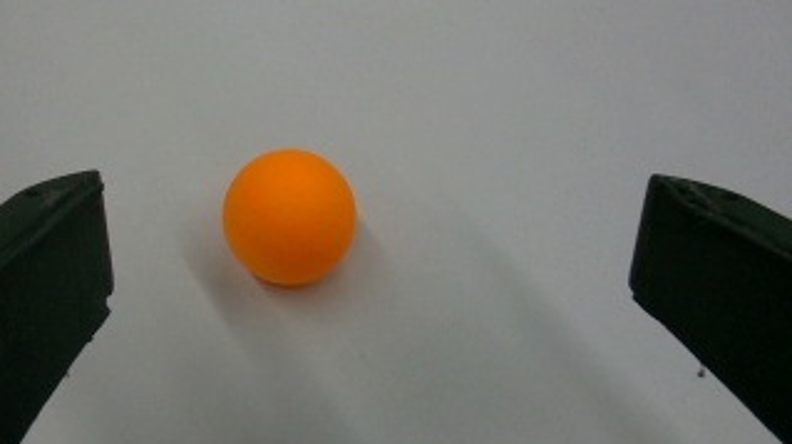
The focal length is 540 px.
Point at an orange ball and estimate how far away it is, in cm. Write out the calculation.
Location: (291, 219)
Opposite edges: (242, 169), (337, 264)
Span in pixels = sqrt((337 - 242)**2 + (264 - 169)**2) = 134 px
Actual span ~ 3.8 cm
Distance = focal length * actual span / span in pixels = 540 * 3.8 / 134 = 15.3 cm
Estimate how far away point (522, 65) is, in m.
0.246
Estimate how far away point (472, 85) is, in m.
0.234
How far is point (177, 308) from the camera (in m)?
0.160
